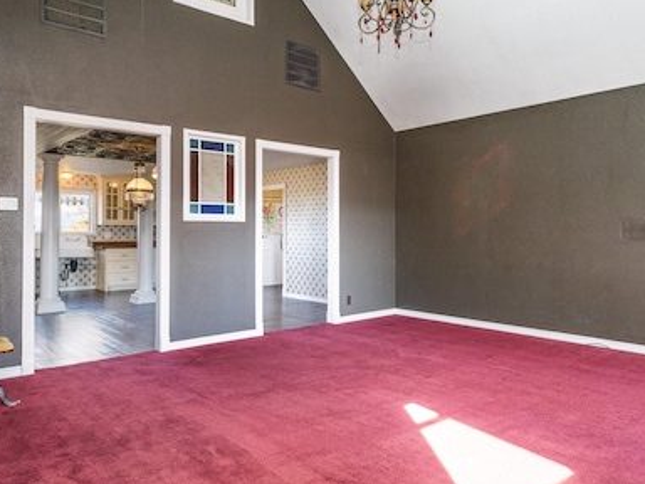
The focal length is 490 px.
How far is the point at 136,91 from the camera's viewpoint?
488 centimetres

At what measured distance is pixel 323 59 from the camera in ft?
21.1

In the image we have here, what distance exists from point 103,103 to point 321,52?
115 inches

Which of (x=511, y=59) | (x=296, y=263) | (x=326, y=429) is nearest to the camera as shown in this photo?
(x=326, y=429)

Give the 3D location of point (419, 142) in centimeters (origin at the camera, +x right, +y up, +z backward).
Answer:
(140, 143, -704)

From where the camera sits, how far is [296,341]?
551 cm

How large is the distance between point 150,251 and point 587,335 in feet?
22.9

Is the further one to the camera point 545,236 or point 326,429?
point 545,236

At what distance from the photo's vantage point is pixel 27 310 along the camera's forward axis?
4278 mm

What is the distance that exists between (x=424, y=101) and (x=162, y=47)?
133 inches

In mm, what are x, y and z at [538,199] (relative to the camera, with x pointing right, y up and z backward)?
(2577, 509, -5783)

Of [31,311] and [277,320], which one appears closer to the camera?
[31,311]

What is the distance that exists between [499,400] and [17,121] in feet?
14.7

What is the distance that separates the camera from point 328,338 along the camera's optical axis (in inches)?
223

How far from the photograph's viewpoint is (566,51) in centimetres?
505

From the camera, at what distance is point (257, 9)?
19.0 ft

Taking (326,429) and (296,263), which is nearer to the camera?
(326,429)

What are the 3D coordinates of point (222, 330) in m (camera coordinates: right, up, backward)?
(-1.10, -0.98, -5.51)

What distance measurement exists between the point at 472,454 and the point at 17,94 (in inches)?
175

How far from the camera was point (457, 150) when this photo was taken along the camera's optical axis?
6551 millimetres

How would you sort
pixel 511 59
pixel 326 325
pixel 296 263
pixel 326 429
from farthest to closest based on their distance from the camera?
pixel 296 263, pixel 326 325, pixel 511 59, pixel 326 429

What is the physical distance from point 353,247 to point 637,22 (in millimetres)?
4038

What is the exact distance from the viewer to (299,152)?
248 inches
